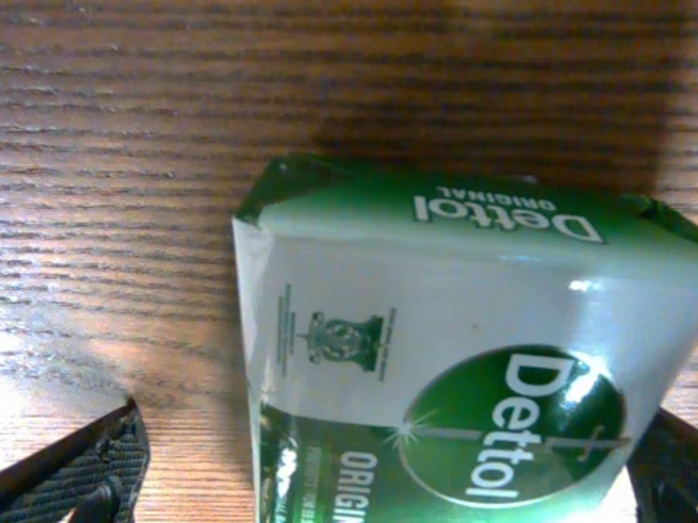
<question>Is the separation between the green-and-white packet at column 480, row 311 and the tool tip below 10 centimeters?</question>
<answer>yes</answer>
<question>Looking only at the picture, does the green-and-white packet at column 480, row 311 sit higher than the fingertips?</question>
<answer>yes</answer>
